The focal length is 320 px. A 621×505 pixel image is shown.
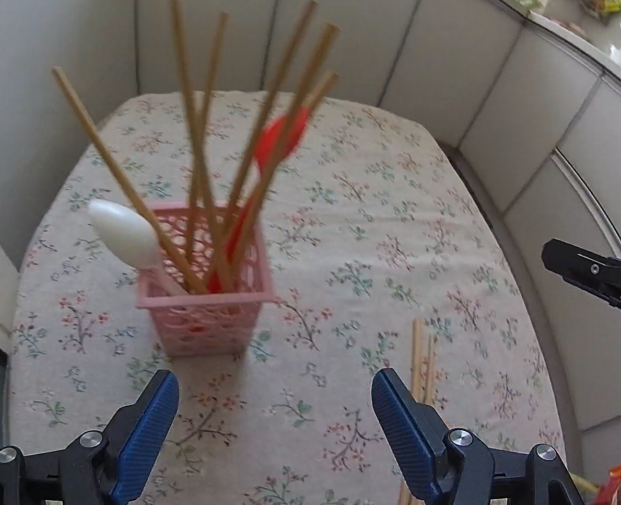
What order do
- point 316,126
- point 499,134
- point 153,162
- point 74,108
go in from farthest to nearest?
point 499,134 > point 316,126 > point 153,162 > point 74,108

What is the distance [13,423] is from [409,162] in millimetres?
622

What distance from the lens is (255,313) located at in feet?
0.649

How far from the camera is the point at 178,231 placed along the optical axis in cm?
21.6

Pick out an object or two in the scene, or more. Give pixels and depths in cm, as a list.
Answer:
- pink basket [208, 307]: 17.7 cm

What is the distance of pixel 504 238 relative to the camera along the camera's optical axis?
98.6cm

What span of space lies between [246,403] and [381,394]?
0.163m

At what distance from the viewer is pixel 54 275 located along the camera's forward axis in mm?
236

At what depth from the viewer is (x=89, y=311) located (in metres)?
0.232

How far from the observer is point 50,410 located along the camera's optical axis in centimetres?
17.0

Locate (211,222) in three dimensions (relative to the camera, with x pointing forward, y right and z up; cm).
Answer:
(19.5, -6.2, 2.0)

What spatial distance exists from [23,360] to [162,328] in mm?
150

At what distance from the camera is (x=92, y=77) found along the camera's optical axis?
52.2 centimetres

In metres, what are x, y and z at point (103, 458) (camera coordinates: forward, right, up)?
(0.055, -0.050, -0.050)

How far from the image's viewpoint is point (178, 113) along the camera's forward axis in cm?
45.3

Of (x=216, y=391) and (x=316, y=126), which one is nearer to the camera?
(x=216, y=391)

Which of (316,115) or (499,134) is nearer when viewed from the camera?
(316,115)

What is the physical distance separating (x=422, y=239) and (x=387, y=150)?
0.190m
